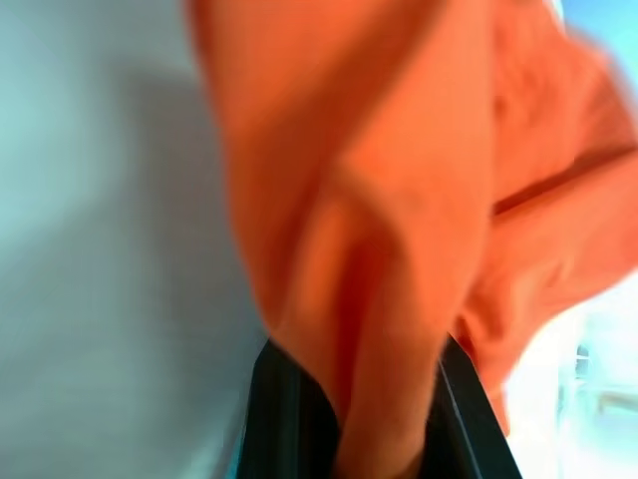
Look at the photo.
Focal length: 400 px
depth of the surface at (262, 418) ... 2.2 inches
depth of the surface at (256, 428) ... 2.2 inches
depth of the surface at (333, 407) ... 2.5 inches
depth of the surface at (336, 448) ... 2.4 inches
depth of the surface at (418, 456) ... 2.4 inches
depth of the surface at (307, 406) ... 2.3 inches
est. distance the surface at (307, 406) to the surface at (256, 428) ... 0.3 inches
